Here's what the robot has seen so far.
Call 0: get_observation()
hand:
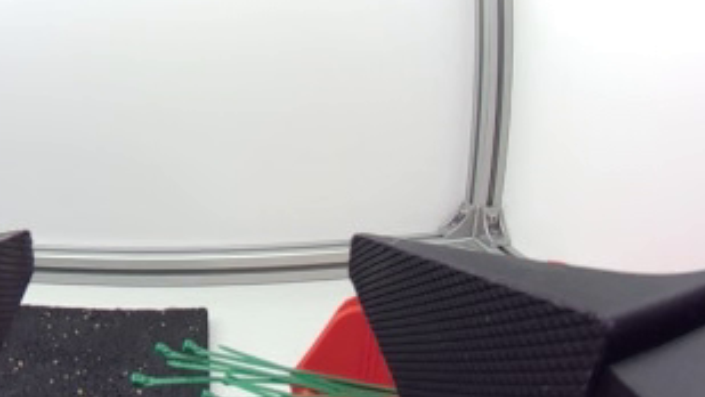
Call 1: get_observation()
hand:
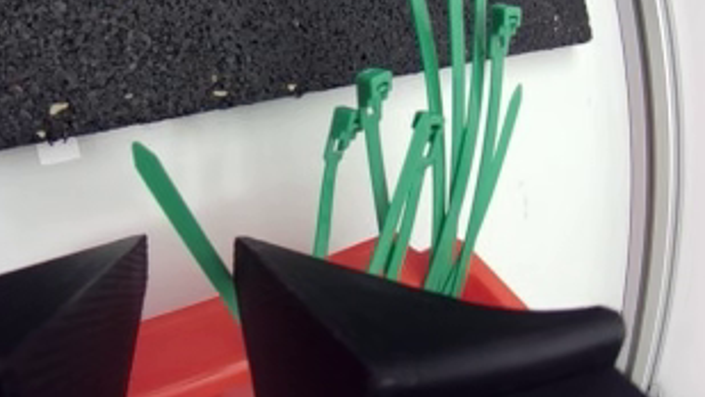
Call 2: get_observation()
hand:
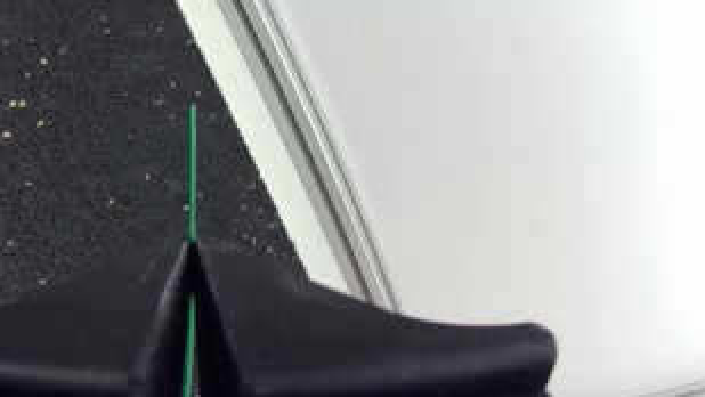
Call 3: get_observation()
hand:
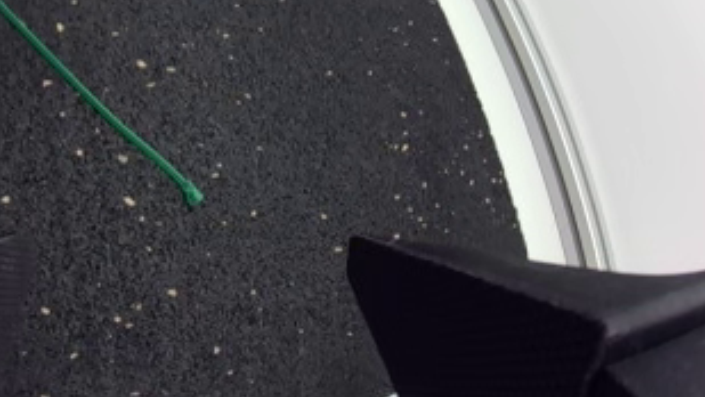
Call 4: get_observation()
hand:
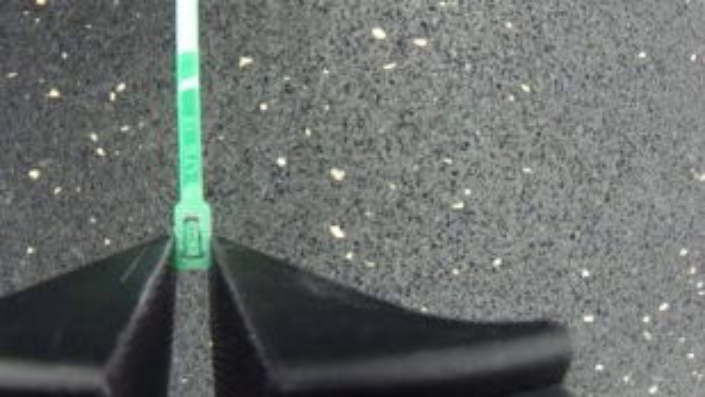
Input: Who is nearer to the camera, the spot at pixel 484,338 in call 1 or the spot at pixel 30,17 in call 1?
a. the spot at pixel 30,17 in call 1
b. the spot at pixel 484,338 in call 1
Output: b
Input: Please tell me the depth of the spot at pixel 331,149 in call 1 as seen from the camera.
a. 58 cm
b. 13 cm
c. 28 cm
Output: b
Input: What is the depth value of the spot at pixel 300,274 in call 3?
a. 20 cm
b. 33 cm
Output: b
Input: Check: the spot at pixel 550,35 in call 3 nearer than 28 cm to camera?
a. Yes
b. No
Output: b
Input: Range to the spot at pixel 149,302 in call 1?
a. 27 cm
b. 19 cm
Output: b
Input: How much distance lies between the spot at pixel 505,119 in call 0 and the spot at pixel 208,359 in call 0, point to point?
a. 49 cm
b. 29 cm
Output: a
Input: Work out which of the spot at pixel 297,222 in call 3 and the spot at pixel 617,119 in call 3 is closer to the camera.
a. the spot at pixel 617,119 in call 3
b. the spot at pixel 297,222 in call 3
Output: b
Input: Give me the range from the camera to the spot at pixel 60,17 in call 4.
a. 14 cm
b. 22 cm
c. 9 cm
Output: b
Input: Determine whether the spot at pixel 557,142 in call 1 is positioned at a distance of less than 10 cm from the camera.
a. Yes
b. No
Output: b
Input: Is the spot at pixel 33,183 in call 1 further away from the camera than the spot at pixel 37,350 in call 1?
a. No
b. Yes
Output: b
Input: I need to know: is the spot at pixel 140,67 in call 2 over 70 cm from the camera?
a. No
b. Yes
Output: a
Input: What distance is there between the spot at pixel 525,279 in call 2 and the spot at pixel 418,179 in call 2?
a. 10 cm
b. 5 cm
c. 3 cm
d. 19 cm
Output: d
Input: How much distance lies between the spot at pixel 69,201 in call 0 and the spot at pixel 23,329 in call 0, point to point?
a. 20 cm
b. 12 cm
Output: a
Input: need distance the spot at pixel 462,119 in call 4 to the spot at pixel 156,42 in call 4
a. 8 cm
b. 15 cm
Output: b
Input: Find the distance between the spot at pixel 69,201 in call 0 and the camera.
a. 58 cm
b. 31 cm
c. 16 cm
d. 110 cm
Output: a
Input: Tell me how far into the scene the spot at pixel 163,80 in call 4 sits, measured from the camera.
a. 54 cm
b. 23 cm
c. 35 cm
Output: b
